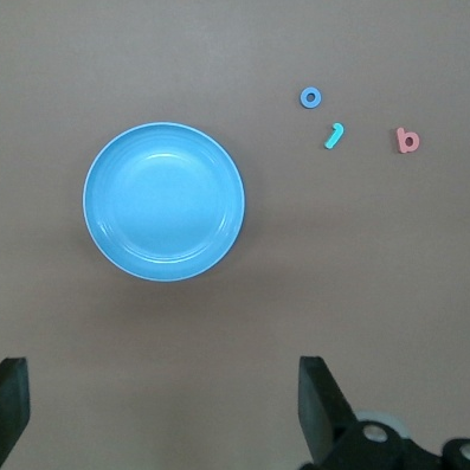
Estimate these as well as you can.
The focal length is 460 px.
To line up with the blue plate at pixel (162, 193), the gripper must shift left.
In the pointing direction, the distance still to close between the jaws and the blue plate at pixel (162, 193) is 420mm.
